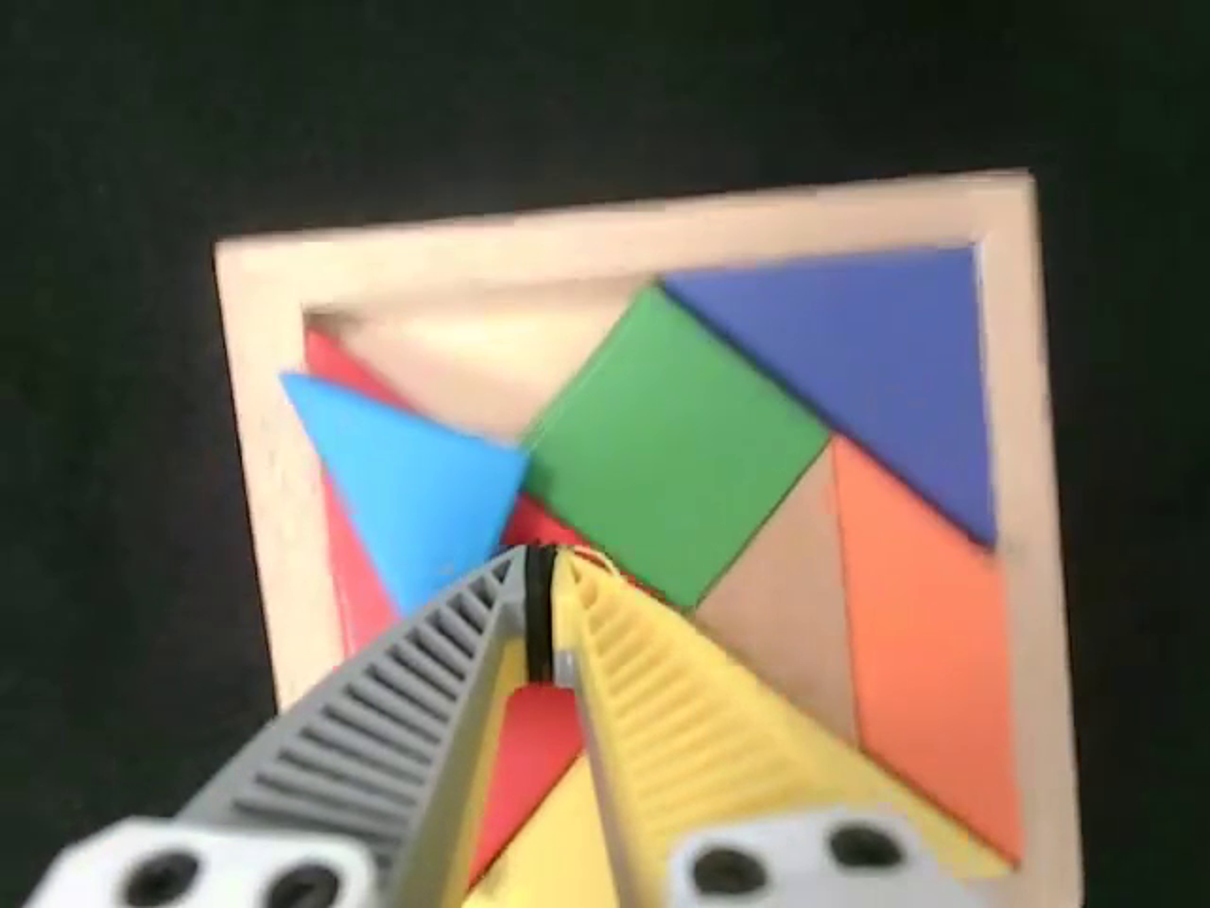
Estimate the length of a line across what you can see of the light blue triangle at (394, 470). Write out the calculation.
Actual span ≈ 2.1 cm
Opposite edges: (336, 499), (470, 433)
Span in pixels = √((470 − 336)² + (499 − 433)²) = 149 px
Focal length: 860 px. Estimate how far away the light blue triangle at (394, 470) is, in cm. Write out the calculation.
Distance from the camera = focal length × actual span / span in pixels = 860 × 2.1 / 149 = 12.1 cm
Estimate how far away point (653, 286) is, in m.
0.13
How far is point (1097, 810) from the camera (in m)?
0.15
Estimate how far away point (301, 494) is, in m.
0.12
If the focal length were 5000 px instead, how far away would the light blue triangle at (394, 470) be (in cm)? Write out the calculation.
Distance from the camera = focal length × actual span / span in pixels = 5000 × 2.1 / 149 = 70.5 cm
